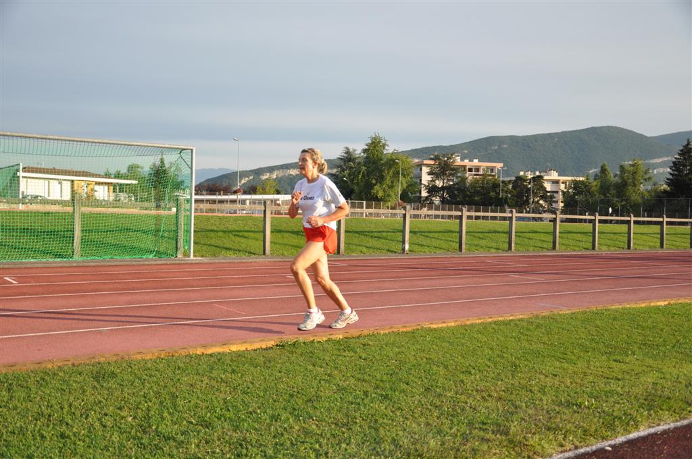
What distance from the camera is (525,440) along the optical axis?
146 inches

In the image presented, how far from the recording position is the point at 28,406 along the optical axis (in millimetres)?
4039

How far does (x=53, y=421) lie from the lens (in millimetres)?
3799

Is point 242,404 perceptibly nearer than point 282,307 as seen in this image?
Yes

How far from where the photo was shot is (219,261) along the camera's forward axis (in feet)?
54.9

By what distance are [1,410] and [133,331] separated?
3.22 meters

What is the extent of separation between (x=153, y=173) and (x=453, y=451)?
15.3m

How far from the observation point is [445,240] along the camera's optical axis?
24.7 metres

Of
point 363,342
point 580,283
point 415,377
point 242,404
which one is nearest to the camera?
point 242,404

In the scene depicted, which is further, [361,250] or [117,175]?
[361,250]

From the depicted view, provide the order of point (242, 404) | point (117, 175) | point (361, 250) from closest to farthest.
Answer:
1. point (242, 404)
2. point (117, 175)
3. point (361, 250)

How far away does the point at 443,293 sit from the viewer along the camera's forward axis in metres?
11.2

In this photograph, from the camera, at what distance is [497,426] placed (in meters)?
3.90

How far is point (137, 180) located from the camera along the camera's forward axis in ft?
56.5

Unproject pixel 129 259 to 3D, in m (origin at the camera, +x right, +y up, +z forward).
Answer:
(-5.15, -0.72, 15.83)

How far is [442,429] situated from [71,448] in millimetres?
1996

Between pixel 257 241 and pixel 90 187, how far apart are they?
5.55 m

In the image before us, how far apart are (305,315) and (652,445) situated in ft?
13.1

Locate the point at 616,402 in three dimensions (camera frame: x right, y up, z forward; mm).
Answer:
(1819, -1165, 4473)

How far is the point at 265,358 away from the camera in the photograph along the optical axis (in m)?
5.50

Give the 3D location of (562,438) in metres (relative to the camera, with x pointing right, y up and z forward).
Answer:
(1.23, -1.19, 3.79)

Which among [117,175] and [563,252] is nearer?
[117,175]

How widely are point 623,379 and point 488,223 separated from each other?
29863 mm
